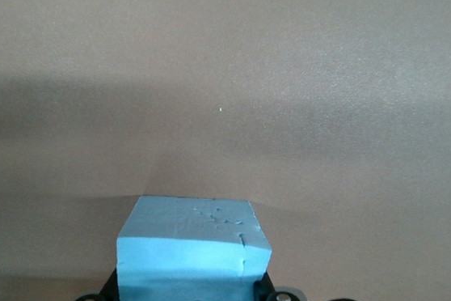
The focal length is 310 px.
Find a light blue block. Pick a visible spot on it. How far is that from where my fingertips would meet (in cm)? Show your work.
Where the fingertips would meet: at (191, 269), depth: about 16.4 cm
Light blue block: at (192, 255), depth: about 12.0 cm
Ahead = object depth - fingertip depth = 12.0 - 16.4 = -4.4 cm
Right of the fingertips: about 0.3 cm
Down from the fingertips: about -2.1 cm
Distance = sqrt(ahead^2 + right^2 + down^2) = sqrt((-4.4)^2 + 0.3^2 + (-2.1)^2) = 4.9 cm
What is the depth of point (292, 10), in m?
0.162
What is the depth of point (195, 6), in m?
0.160
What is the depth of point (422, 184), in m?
0.183
